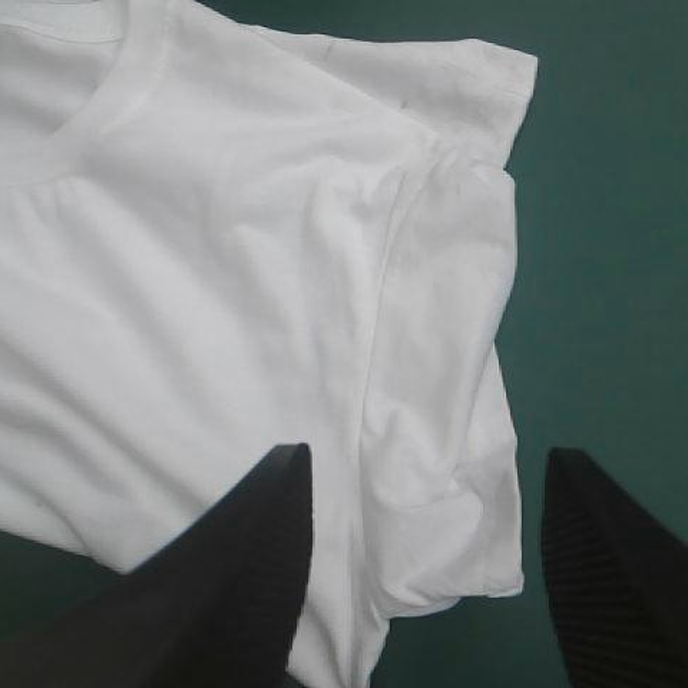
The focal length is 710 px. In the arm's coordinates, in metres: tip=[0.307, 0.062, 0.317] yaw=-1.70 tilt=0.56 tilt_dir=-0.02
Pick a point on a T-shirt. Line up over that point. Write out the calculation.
T-shirt: pixel (238, 232)
Where the gripper would land: (451, 466)
Offset right in the image ≈ -0.112 m
Offset up in the image ≈ 0.118 m
Image right, in the arm's axes = (cos(yaw), sin(yaw)) = (cos(-1.70), sin(-1.70)) = (-0.129, -0.992)
Image up, in the arm's axes = (-sin(yaw), cos(yaw)) = (0.992, -0.129)
Move = offset right × image right + offset up × image up = -0.112 × (-0.129, -0.992) + 0.118 × (0.992, -0.129) = (0.132, 0.096) m
Target = tip + move = (0.307, 0.062) + (0.132, 0.096) = (0.439, 0.158) m
Length of the move = √(0.132² + 0.096²) = 0.163 m
Lined up before moving (within 0.02 m)? 0.163 ≥ 0.02, so no
